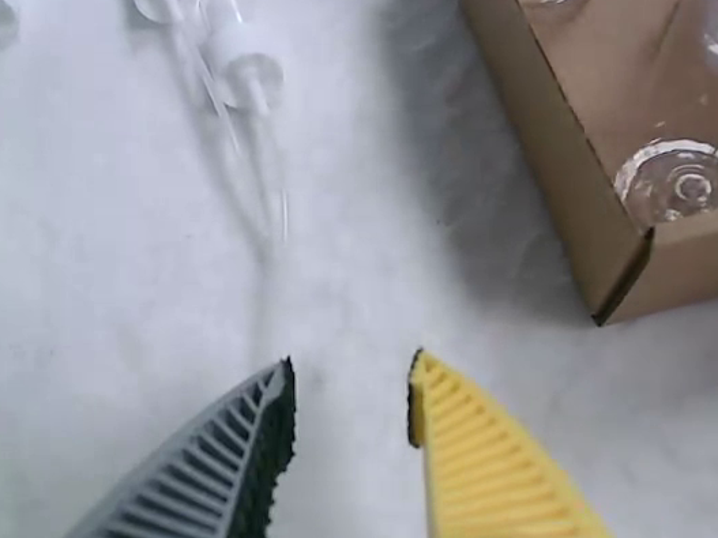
I need to know if the spray tops at column 239, row 66 is closer than 8 cm to the camera. True or false? -> False
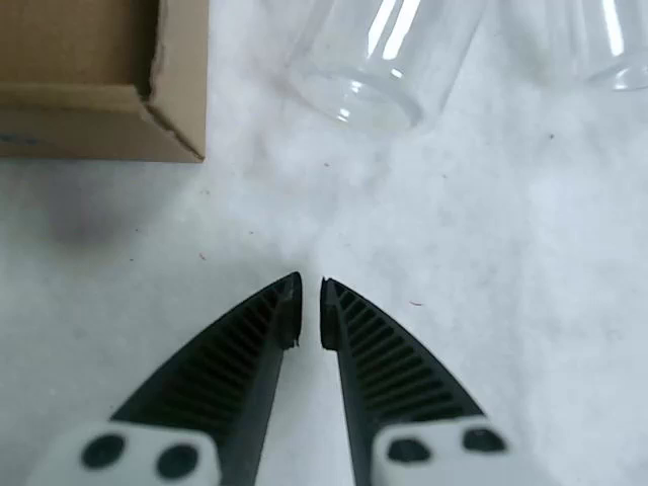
I need to know if point column 514, row 365 is closer than 40 cm to the camera. True or false? -> True
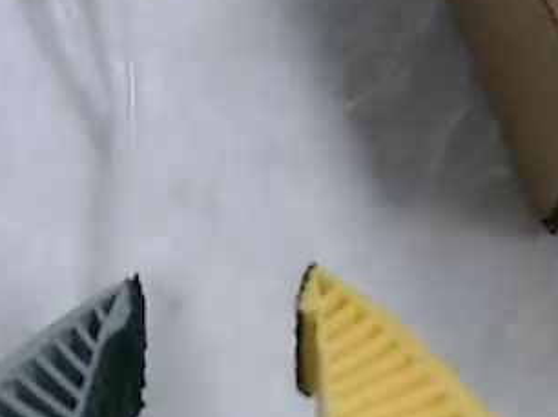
I need to know if point column 250, row 168 is closer than 37 cm to the camera. True or false? -> True
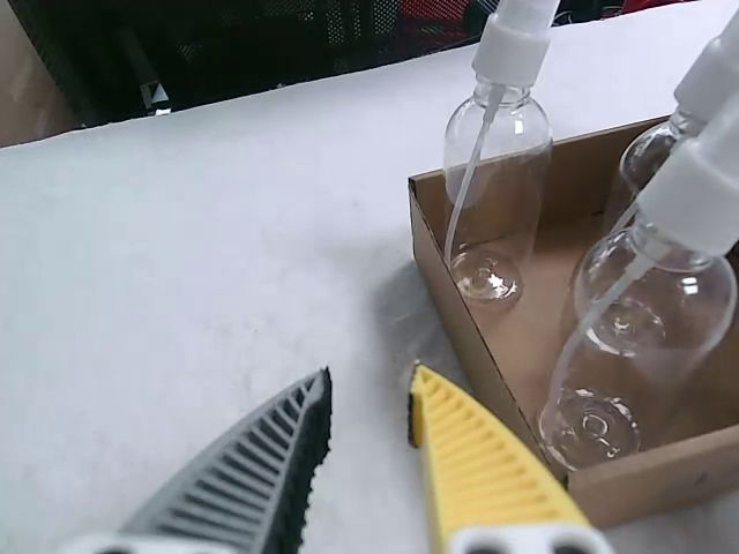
I need to know if the box at column 462, row 313 is closer than 40 cm to the camera. True or false? -> True
